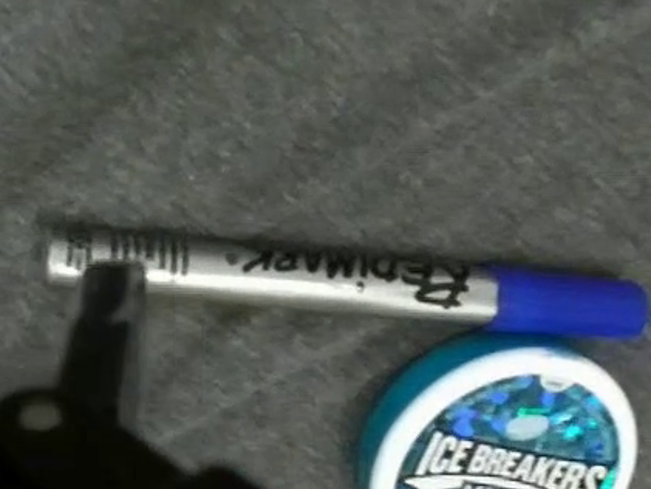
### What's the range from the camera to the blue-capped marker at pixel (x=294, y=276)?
approx. 28.2cm

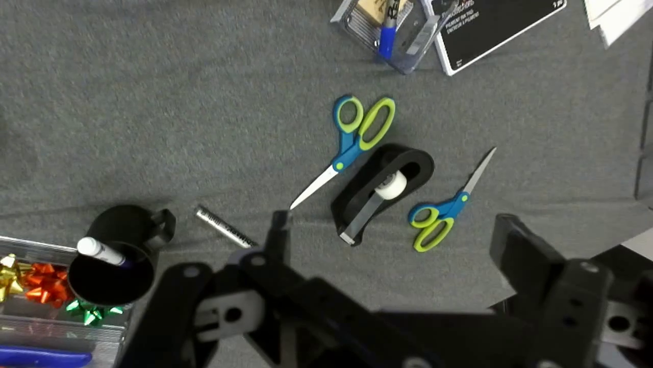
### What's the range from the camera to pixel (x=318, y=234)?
approx. 56.7cm

